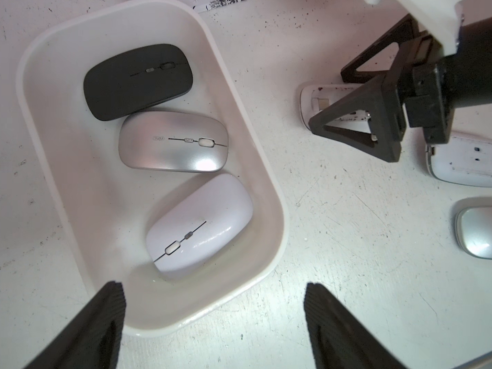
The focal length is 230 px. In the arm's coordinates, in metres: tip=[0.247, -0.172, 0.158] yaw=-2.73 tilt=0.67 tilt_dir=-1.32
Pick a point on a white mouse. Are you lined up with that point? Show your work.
White mouse: pixel (199, 226)
Going straight down, the gripper lands at: (206, 250)
Offset right in the image ≈ -0.006 m
Offset up in the image ≈ 0.020 m
Image right, in the arm's axes = (cos(yaw), sin(yaw)) = (cos(-2.73), sin(-2.73)) = (-0.916, -0.400)
Image up, in the arm's axes = (-sin(yaw), cos(yaw)) = (0.400, -0.916)
Move = offset right * image right + offset up * image up = -0.006 * (-0.916, -0.400) + 0.020 * (0.400, -0.916) = (0.013, -0.016) m
New position = tip + move = (0.247, -0.172) + (0.013, -0.016) = (0.260, -0.188) m
Length of the move = sqrt(0.013^2 + (-0.016)^2) = 0.021 m
Lined up (within 0.02 m)? 0.021 >= 0.02, so no
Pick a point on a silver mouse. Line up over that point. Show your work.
Silver mouse: pixel (167, 140)
Going straight down, the gripper lands at: (206, 250)
Offset right in the image ≈ -0.039 m
Offset up in the image ≈ 0.098 m
Image right, in the arm's axes = (cos(yaw), sin(yaw)) = (cos(-2.73), sin(-2.73)) = (-0.916, -0.400)
Image up, in the arm's axes = (-sin(yaw), cos(yaw)) = (0.400, -0.916)
Move = offset right * image right + offset up * image up = -0.039 * (-0.916, -0.400) + 0.098 * (0.400, -0.916) = (0.075, -0.074) m
New position = tip + move = (0.247, -0.172) + (0.075, -0.074) = (0.322, -0.246) m
Length of the move = sqrt(0.075^2 + (-0.074)^2) = 0.105 m
Lined up already (within 0.02 m)? 0.105 >= 0.02, so no
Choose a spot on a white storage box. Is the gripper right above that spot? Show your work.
White storage box: pixel (112, 199)
Going straight down, the gripper lands at: (206, 250)
Offset right in the image ≈ -0.095 m
Offset up in the image ≈ 0.045 m
Image right, in the arm's axes = (cos(yaw), sin(yaw)) = (cos(-2.73), sin(-2.73)) = (-0.916, -0.400)
Image up, in the arm's axes = (-sin(yaw), cos(yaw)) = (0.400, -0.916)
Move = offset right * image right + offset up * image up = -0.095 * (-0.916, -0.400) + 0.045 * (0.400, -0.916) = (0.105, -0.003) m
New position = tip + move = (0.247, -0.172) + (0.105, -0.003) = (0.352, -0.175) m
Length of the move = sqrt(0.105^2 + (-0.003)^2) = 0.105 m
Lined up (within 0.02 m)? 0.105 >= 0.02, so no
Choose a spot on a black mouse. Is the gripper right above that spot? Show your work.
Black mouse: pixel (146, 76)
Going straight down, the gripper lands at: (206, 250)
Offset right in the image ≈ -0.063 m
Offset up in the image ≈ 0.162 m
Image right, in the arm's axes = (cos(yaw), sin(yaw)) = (cos(-2.73), sin(-2.73)) = (-0.916, -0.400)
Image up, in the arm's axes = (-sin(yaw), cos(yaw)) = (0.400, -0.916)
Move = offset right * image right + offset up * image up = -0.063 * (-0.916, -0.400) + 0.162 * (0.400, -0.916) = (0.123, -0.123) m
New position = tip + move = (0.247, -0.172) + (0.123, -0.123) = (0.370, -0.295) m
Length of the move = sqrt(0.123^2 + (-0.123)^2) = 0.174 m
Lined up (within 0.02 m)? 0.174 >= 0.02, so no
